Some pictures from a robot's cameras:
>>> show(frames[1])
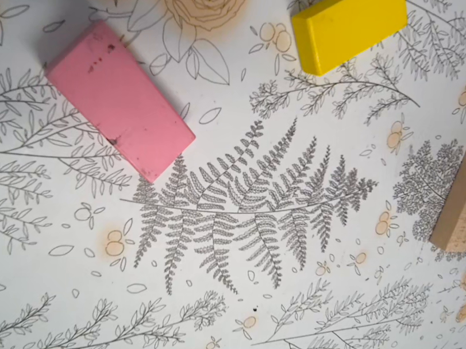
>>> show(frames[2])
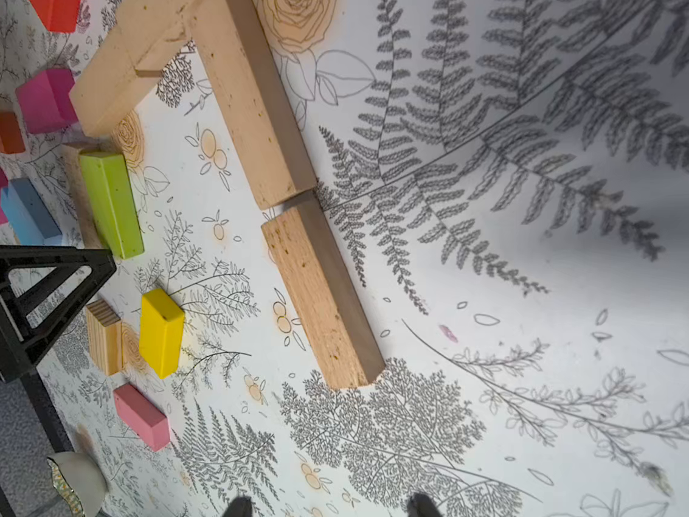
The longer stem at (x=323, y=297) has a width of 3 centimeters.
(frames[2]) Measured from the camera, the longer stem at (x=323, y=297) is 17 centimeters away.
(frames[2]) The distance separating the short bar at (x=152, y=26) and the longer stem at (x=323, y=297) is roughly 13 centimeters.
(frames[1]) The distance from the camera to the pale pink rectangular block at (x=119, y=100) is 15 centimeters.
